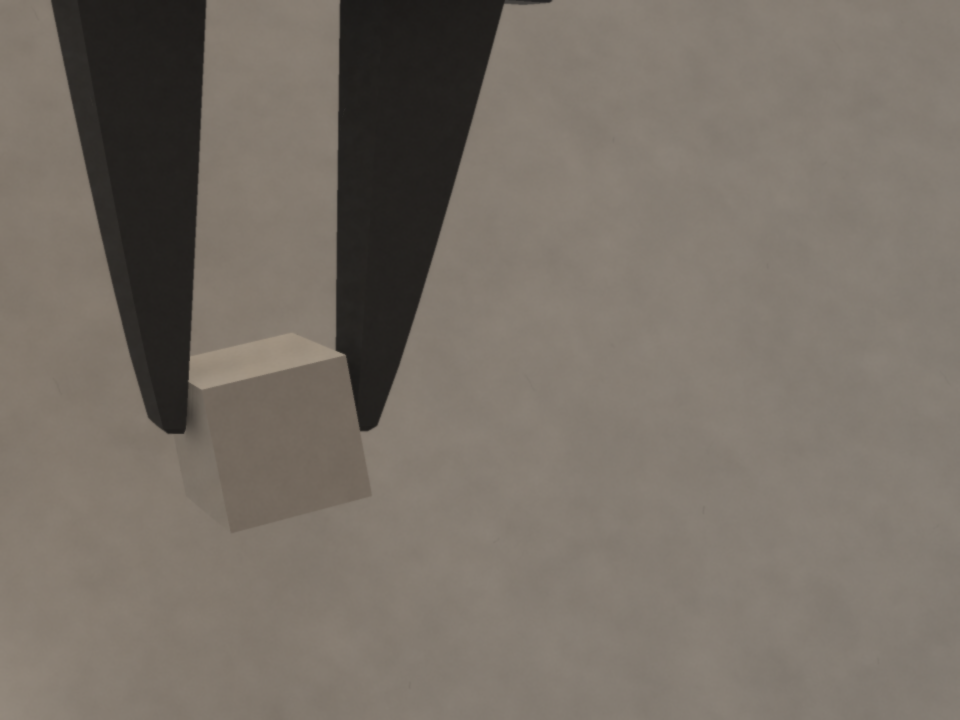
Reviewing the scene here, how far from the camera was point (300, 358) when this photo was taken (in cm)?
34.1

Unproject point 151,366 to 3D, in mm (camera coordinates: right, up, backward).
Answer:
(-53, -1, -335)

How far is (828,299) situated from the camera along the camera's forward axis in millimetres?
1570

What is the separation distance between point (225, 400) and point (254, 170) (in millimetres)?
1192

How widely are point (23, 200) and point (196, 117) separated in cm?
115.2

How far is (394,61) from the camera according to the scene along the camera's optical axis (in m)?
0.338

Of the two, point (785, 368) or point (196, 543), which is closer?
point (196, 543)

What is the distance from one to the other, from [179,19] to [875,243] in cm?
133.7

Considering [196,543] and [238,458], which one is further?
[196,543]

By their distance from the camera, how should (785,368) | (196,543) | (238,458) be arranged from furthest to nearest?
(785,368), (196,543), (238,458)

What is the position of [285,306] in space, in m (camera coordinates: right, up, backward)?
(-0.136, 0.037, -1.448)

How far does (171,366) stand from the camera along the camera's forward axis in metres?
0.336

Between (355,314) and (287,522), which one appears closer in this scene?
(355,314)

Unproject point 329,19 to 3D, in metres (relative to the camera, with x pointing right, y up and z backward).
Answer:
(-0.117, 0.264, -1.606)

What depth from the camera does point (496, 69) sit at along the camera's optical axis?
1.619m

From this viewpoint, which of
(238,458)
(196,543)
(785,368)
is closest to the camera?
(238,458)

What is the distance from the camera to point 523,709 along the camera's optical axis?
4.334ft

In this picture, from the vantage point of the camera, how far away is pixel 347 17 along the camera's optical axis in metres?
0.354

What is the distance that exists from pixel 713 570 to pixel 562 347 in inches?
7.74

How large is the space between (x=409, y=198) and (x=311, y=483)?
0.050 metres

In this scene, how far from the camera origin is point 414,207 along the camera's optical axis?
34.5cm

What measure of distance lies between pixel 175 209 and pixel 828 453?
1.201 metres

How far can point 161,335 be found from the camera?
334 millimetres
